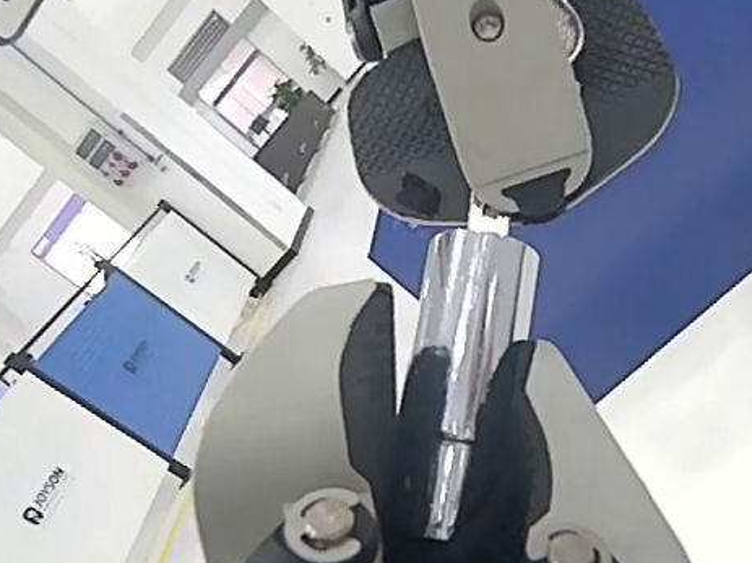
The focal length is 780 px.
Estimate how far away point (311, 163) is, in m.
7.74
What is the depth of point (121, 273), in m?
5.49
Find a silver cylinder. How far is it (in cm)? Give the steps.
Location: (478, 276)
Edges: (443, 537), (488, 217)
Size in pixels = √((488 - 443)² + (537 - 217)²) = 323 px
Physical size ≈ 5.3 cm
Distance from the camera = focal length × physical size / size in pixels = 780 × 5.3 / 323 = 12.8 cm
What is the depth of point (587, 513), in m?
0.10
